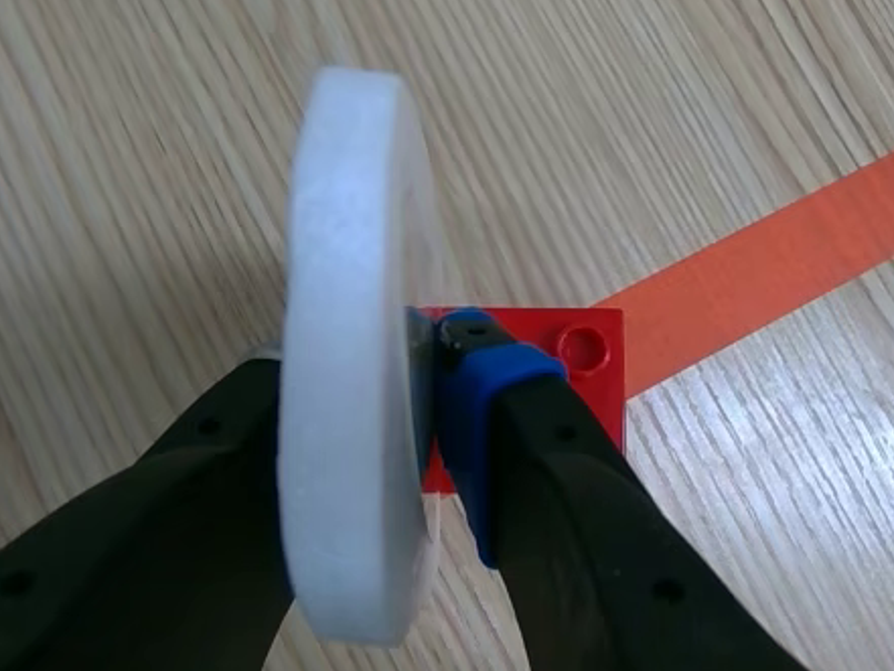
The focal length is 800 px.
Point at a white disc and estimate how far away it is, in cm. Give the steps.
Location: (367, 248)
Endpoints: (351, 640), (383, 73)
Apparent span = √((383 - 351)² + (640 - 73)²) = 568 px
Actual span ≈ 5.8 cm
Distance = focal length × actual span / apparent span = 800 × 5.8 / 568 = 8.2 cm
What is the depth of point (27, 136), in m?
0.17
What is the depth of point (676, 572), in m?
0.07
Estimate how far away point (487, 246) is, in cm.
16.9
